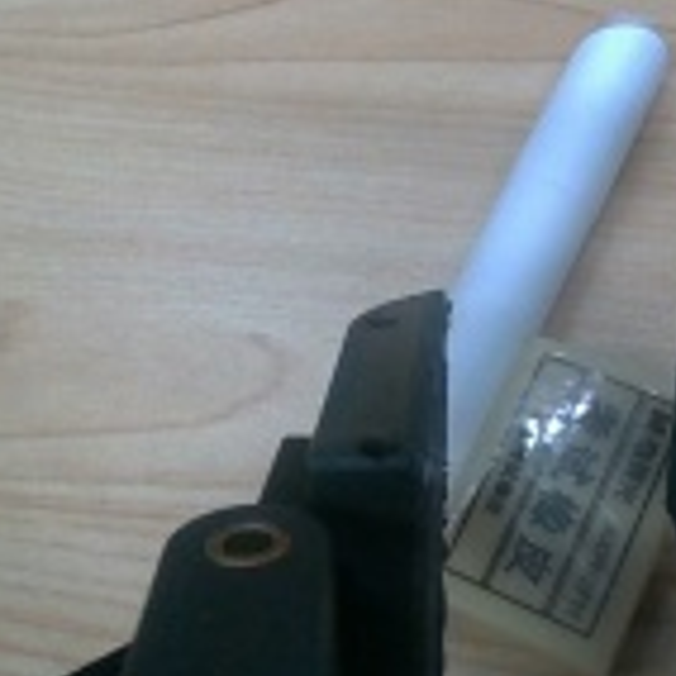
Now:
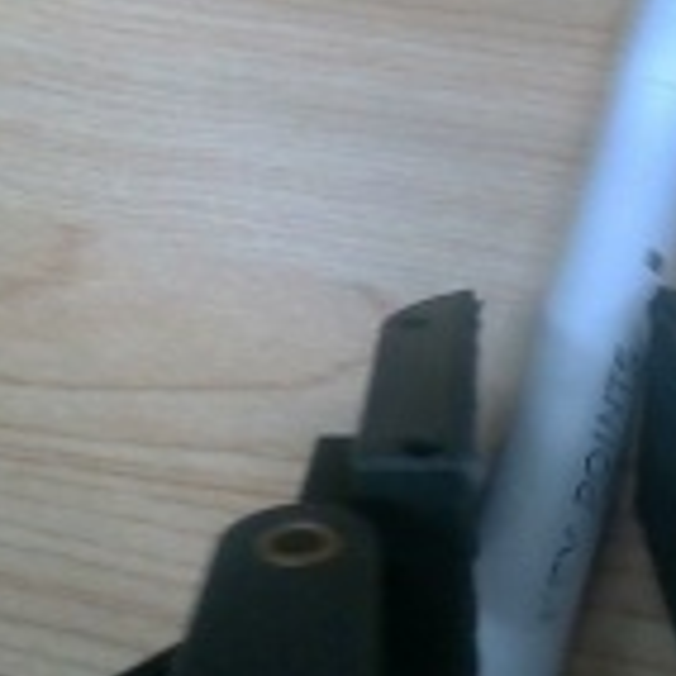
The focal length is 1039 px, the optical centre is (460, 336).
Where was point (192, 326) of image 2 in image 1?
[112, 378]
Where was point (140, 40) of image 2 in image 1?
[75, 145]
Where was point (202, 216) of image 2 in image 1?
[123, 286]
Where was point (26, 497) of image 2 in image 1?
out of view
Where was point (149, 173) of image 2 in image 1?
[80, 254]
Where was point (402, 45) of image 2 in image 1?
[292, 135]
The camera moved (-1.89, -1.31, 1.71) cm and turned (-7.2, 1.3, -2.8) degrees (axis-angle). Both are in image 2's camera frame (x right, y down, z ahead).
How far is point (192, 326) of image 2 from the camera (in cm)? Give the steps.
In image 1: (112, 378)
Lens distortion: small
Without the rotation = (112, 378) rotated by (7.2, -1.3, 2.8) degrees = (86, 229)
Parallax in x = 86 - 192 = -106 px
Pixels from centre = 86 - 460 = -374 px
Depth = (focal length * move right - pixels from centre * move ahead) / parallax = (1039 * (-1.89) - (-374) * 1.71) / (-106) = (-1963.71 - (-639.54)) / (-106) = -1324.17 / (-106) = 12.5 cm
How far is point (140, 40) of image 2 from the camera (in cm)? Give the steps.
In image 1: (75, 145)
Lens distortion: small
Without the rotation = (75, 145) rotated by (7.2, -1.3, 2.8) degrees = (48, -17)
Parallax in x = 48 - 140 = -92 px
Pixels from centre = 48 - 460 = -412 px
Depth = (focal length * move right - pixels from centre * move ahead) / parallax = (1039 * (-1.89) - (-412) * 1.71) / (-92) = (-1963.71 - (-704.52)) / (-92) = -1259.19 / (-92) = 13.7 cm
